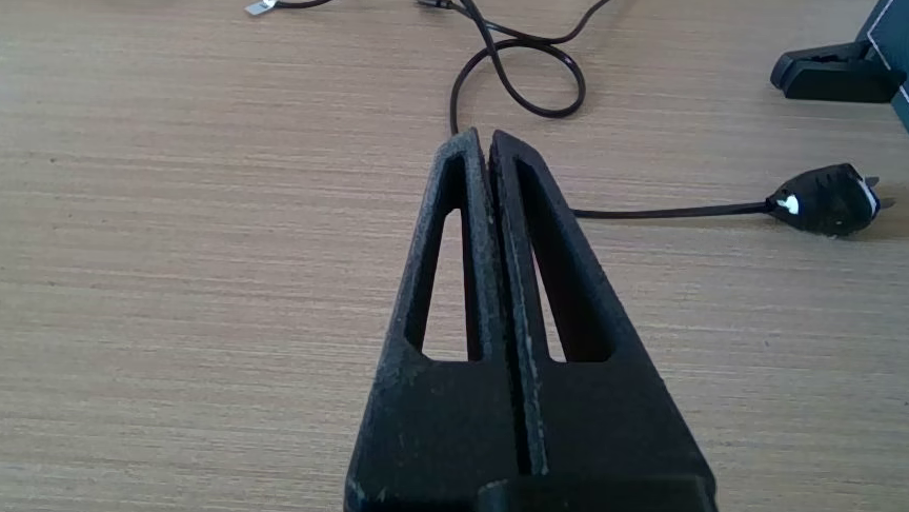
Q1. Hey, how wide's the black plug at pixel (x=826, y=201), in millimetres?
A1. Approx. 31 millimeters

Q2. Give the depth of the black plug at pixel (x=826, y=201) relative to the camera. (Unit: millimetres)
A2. Approx. 306 millimeters

